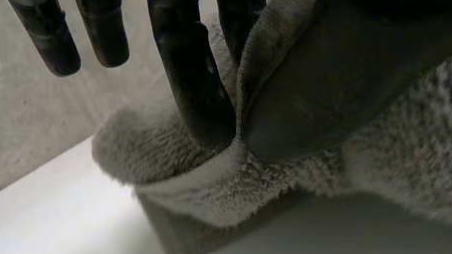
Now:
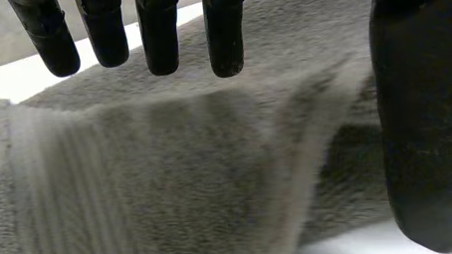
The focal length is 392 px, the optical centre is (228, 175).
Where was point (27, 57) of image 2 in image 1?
[75, 145]
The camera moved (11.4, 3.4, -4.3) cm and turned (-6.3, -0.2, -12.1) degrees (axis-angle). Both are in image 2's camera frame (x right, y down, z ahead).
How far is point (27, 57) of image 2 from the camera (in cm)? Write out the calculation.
Match in image 1: (75, 145)
Lens distortion: small
Corrected for the turn = (75, 145) rotated by (6.3, 0.2, 12.1) degrees = (88, 69)
Disparity in x = 88 - 27 = 61 px
Pixels from centre = 88 - 228 = -140 px
Depth = (focal length * move right - pixels from centre * move ahead) / disparity = (392 * 11.4 - (-140) * (-4.3)) / 61 = (4468.8 - 602) / 61 = 3866.8 / 61 = 63.4 cm
